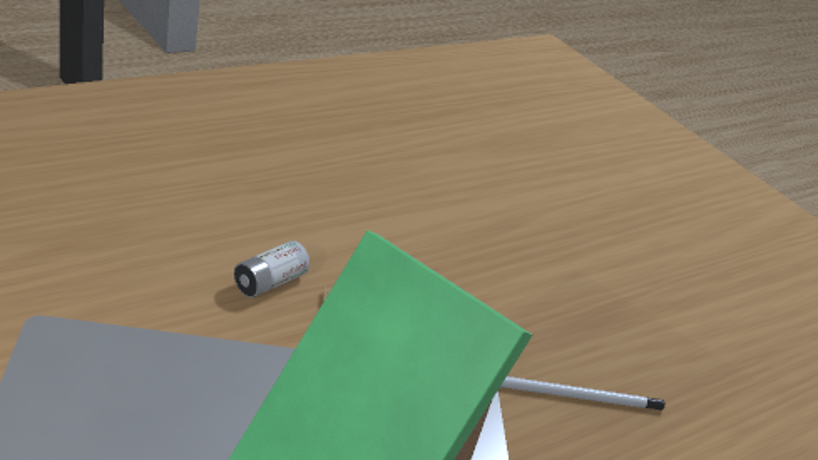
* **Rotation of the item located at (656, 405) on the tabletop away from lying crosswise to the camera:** 1 deg
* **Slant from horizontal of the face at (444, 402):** 55 deg
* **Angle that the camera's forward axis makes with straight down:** 57 deg
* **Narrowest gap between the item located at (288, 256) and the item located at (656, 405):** 5.7 inches
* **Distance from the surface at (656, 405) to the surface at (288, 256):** 10.9 inches
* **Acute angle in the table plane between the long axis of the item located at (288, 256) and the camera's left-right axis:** 48 deg
